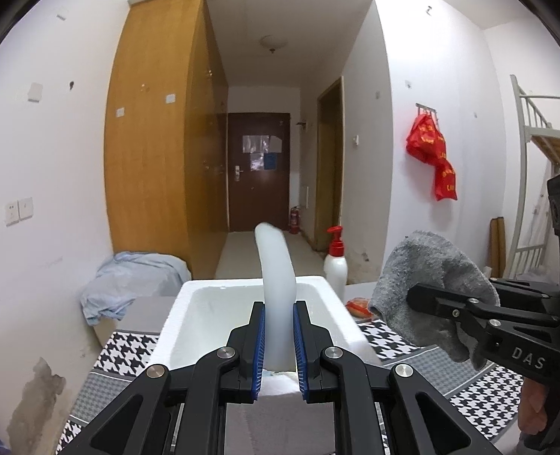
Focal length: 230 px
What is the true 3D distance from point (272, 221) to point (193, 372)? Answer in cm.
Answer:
It comes to 397.3 centimetres.
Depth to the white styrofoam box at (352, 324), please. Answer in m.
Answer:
About 0.193 metres.
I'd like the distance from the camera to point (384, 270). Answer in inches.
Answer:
Looks like 5.8 inches.
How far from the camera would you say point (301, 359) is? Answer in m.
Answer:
Looks like 0.076 metres.
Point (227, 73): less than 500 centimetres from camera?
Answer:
Yes.
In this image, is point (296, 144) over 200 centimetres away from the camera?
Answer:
Yes.
